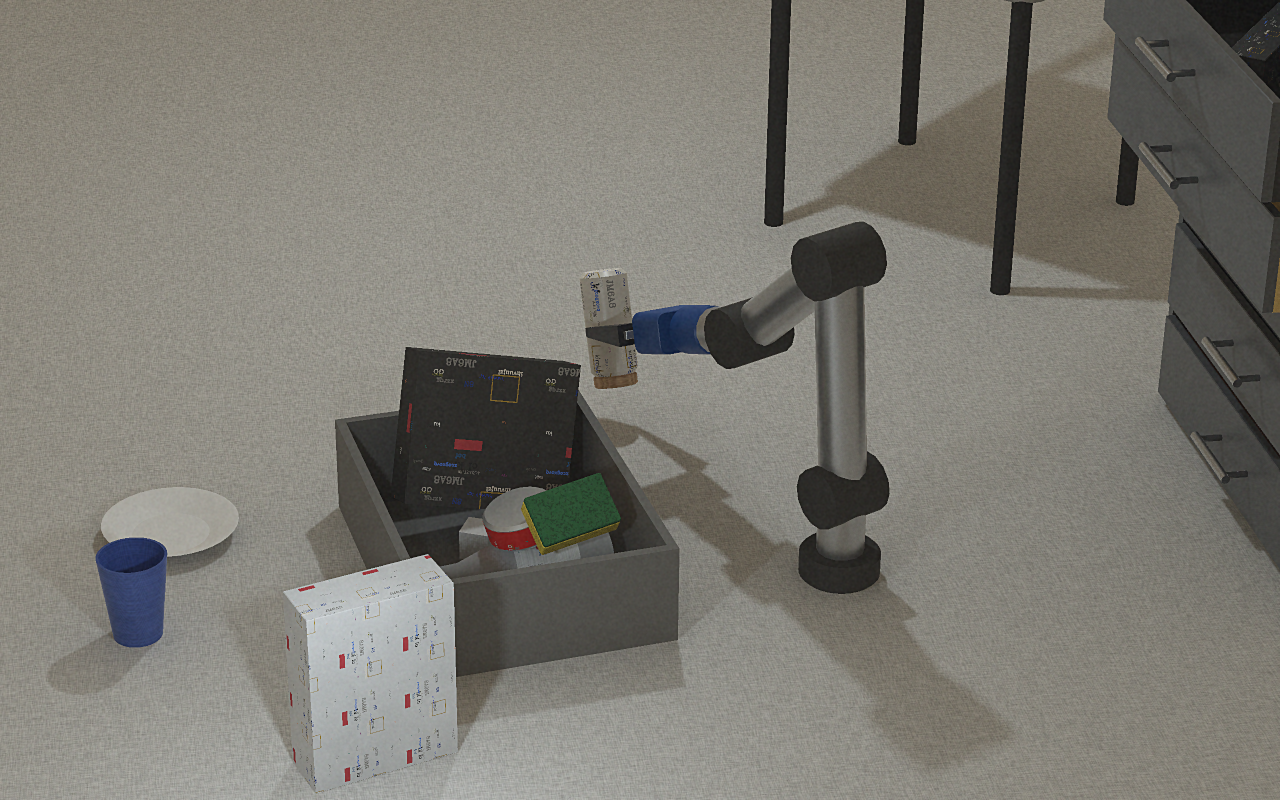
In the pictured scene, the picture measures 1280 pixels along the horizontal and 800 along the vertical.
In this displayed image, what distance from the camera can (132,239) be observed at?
4.12m

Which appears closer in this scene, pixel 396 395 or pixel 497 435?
pixel 497 435

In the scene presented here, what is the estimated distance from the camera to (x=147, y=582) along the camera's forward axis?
3.13 meters

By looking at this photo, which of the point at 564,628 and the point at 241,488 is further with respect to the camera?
the point at 241,488

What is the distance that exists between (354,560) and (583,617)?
34.1cm

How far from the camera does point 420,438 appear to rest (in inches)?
130.63

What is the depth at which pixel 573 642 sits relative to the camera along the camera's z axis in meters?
3.15

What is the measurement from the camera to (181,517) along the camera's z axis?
11.211 feet

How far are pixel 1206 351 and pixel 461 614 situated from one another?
102.6 cm

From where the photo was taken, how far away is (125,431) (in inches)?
142.20

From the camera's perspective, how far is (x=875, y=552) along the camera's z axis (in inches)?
129.99

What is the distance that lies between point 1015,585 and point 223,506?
0.95 metres

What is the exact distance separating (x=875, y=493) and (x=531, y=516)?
39.7cm

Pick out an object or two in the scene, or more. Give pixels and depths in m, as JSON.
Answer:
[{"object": "plate", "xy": [173, 519], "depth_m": 3.413}, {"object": "jar", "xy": [605, 312], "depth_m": 3.565}]

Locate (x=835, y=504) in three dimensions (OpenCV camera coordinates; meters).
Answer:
(0.221, 0.118, 3.223)

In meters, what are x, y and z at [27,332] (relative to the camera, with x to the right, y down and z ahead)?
(-0.828, -0.091, 3.853)

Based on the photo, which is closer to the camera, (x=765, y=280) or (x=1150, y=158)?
(x=1150, y=158)

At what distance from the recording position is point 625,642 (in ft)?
10.42
